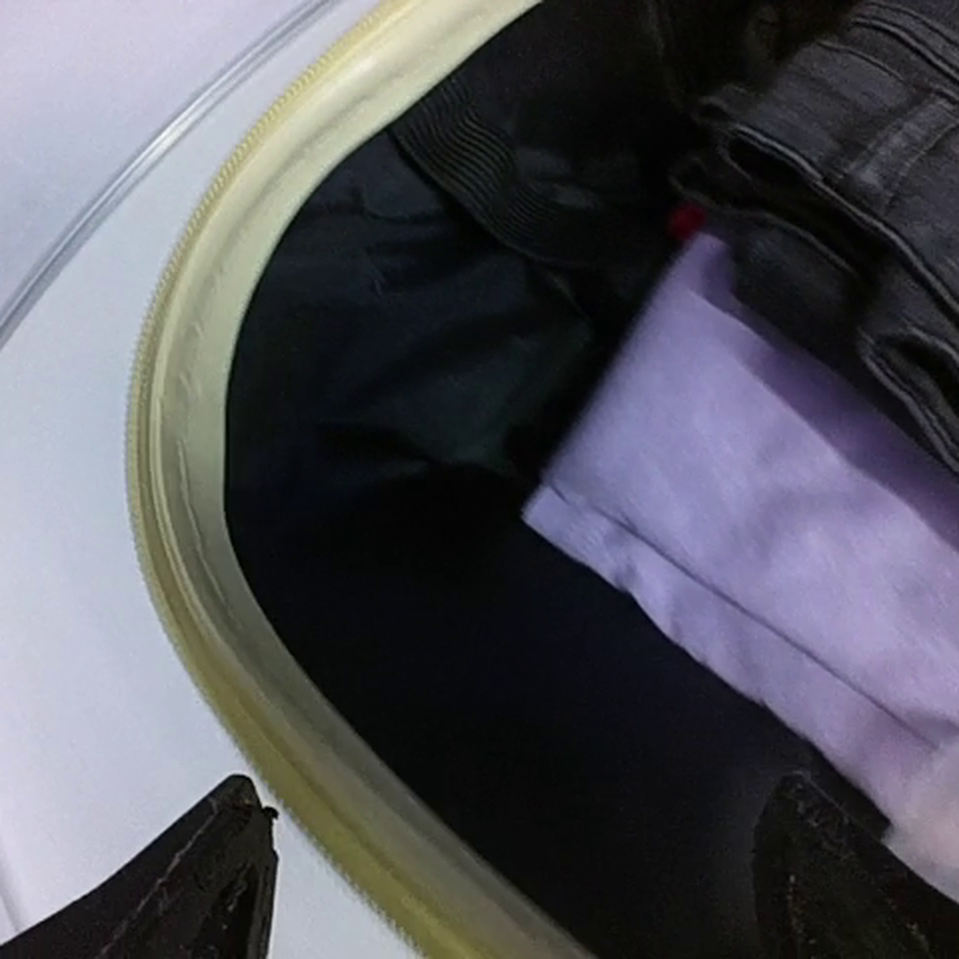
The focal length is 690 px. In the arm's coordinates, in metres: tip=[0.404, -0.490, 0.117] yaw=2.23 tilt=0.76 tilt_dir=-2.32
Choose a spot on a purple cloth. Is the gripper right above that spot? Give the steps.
Purple cloth: pixel (822, 564)
Going straight down, the gripper lands at: (537, 795)
Offset right in the image ≈ 0.065 m
Offset up in the image ≈ 0.047 m
Image right, in the arm's axes = (cos(yaw), sin(yaw)) = (cos(2.23), sin(2.23)) = (-0.612, 0.790)
Image up, in the arm's axes = (-sin(yaw), cos(yaw)) = (-0.790, -0.612)
Move = offset right × image right + offset up × image up = 0.065 × (-0.612, 0.790) + 0.047 × (-0.790, -0.612) = (-0.077, 0.023) m
Goal = tip + move = (0.404, -0.490) + (-0.077, 0.023) = (0.327, -0.467) m
Length of the move = √((-0.077)² + 0.023²) = 0.080 m
Lined up (within 0.02 m)? 0.080 ≥ 0.02, so no
